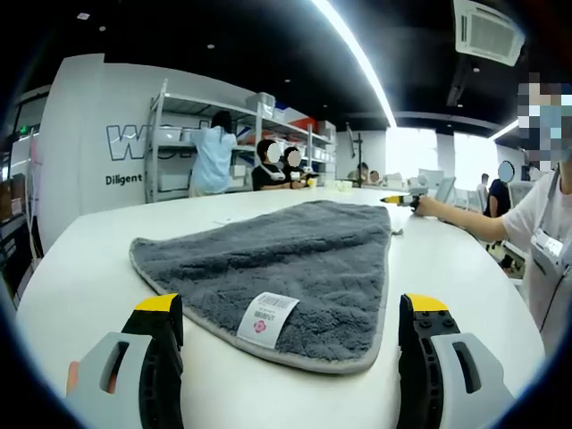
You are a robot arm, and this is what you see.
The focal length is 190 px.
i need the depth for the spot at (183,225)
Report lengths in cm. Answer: The camera is 39.5cm from the spot at (183,225).
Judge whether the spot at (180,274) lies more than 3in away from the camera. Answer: Yes.
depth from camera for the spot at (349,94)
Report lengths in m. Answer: Its depth is about 3.334m.
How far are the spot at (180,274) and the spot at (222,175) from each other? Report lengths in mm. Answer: Straight line: 1804mm.
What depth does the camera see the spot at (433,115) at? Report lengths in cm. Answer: That's 343.7cm.
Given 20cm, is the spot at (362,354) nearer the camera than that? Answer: Yes.
